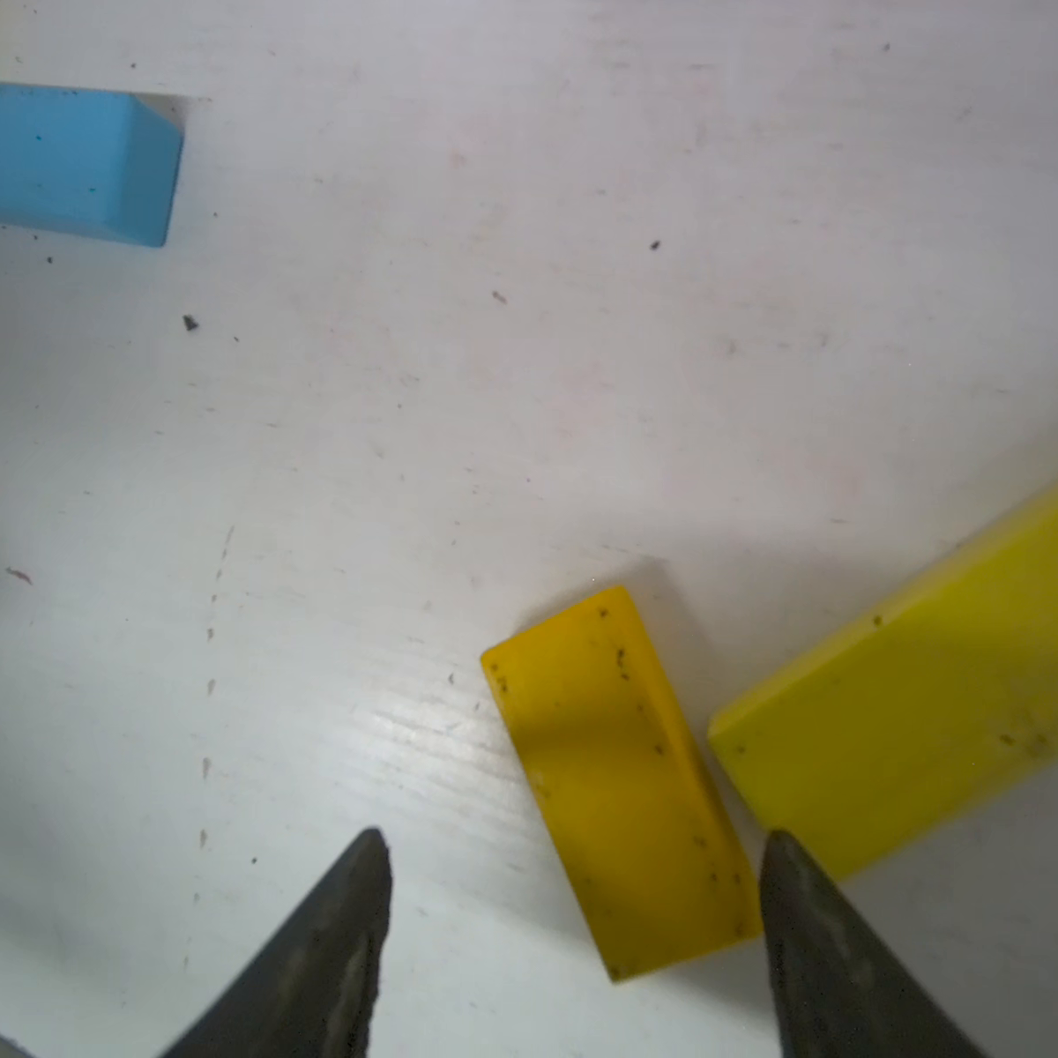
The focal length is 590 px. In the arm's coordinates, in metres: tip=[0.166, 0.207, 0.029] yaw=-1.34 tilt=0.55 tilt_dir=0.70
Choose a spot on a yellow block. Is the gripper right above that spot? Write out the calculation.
Yellow block: at (608, 751)
Where the gripper would land: (581, 834)
Gap right in the image: about 0.004 m
Gap up in the image: about 0.013 m
Image right, in the arm's axes = (cos(yaw), sin(yaw)) = (cos(-1.34), sin(-1.34)) = (0.229, -0.973)
Image up, in the arm's axes = (-sin(yaw), cos(yaw)) = (0.973, 0.229)
Move = gap right * image right + gap up * image up = 0.004 * (0.229, -0.973) + 0.013 * (0.973, 0.229) = (0.014, -0.001) m
New position = tip + move = (0.166, 0.207) + (0.014, -0.001) = (0.180, 0.206) m
Length of the move = sqrt(0.014^2 + (-0.001)^2) = 0.014 m
Lined up (within 0.02 m)? 0.014 < 0.02, so yes
